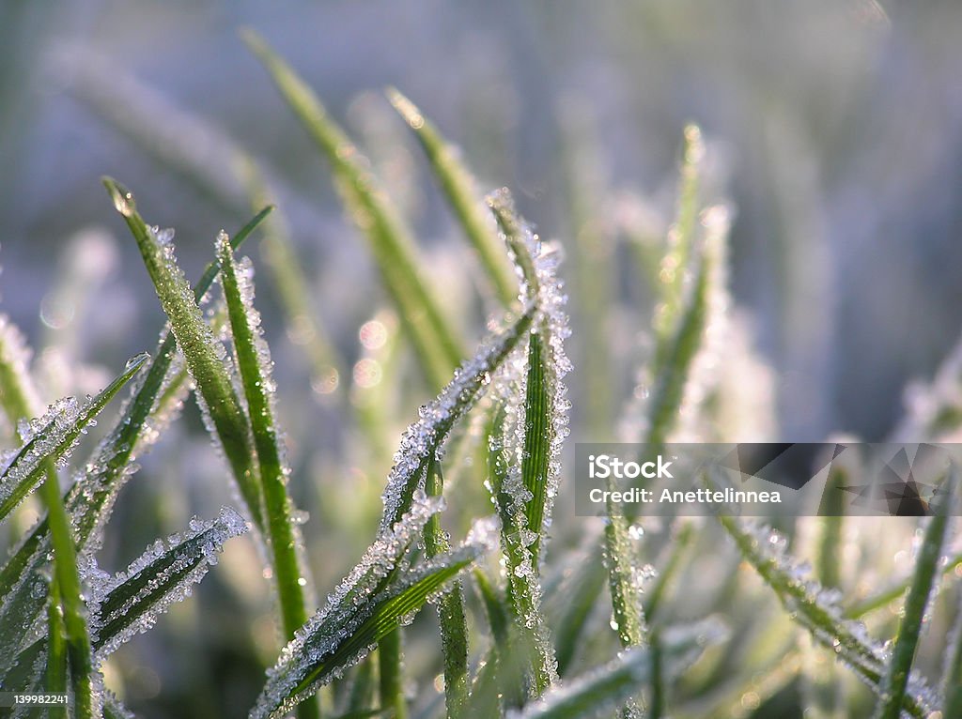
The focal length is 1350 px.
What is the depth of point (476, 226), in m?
0.191
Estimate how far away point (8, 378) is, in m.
0.151
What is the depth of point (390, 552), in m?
0.124
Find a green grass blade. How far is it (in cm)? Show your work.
Position in the image: (266, 440)
Edges: (223, 233), (291, 636)
Apparent span = sqrt((291 - 223)**2 + (636 - 233)**2) = 409 px
Actual span ~ 4.0 cm
Depth = focal length * actual span / apparent span = 1350 * 4.0 / 409 = 13.2 cm
